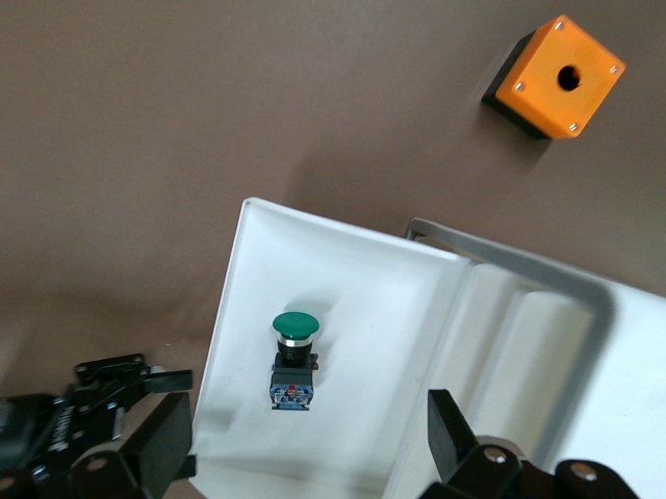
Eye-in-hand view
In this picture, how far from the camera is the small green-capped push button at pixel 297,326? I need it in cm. 32.9 cm
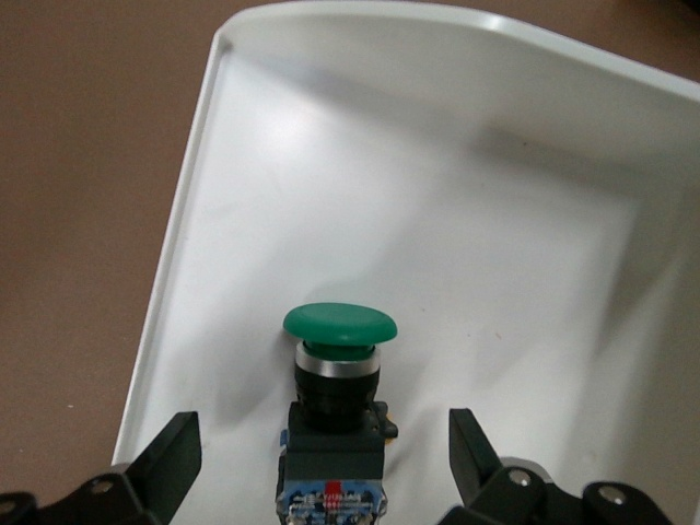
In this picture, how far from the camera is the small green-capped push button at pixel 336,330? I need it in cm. 13.6 cm
